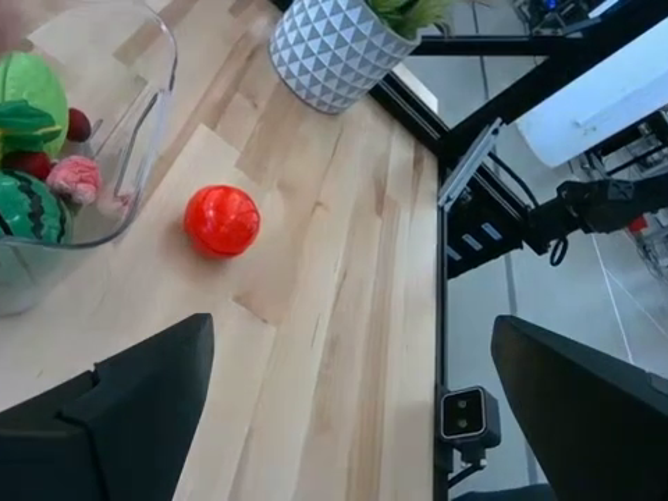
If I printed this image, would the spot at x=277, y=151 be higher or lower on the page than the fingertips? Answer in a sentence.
In the image, the spot at x=277, y=151 appears higher than the fingertips.
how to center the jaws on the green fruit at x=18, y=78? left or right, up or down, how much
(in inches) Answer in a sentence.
Aligning the claw with the green fruit at x=18, y=78 in the end effector's frame takes 6.9 in left and 2.5 in up.
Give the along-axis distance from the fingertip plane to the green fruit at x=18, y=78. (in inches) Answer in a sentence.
The forward distance from the fingertips along the gripper's pointing direction to the green fruit at x=18, y=78 is 6.7 in.
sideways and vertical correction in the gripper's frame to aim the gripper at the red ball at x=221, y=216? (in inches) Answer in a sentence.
The in-plane displacement from the gripper axis to the red ball at x=221, y=216 amounts to 3.0 in left and 1.1 in down.
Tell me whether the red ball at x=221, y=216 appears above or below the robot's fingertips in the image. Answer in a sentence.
The red ball at x=221, y=216 appears above the robot's fingertips in the image.
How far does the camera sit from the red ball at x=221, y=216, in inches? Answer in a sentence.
The estimated depth of the red ball at x=221, y=216 from the camera is 12.7 in.
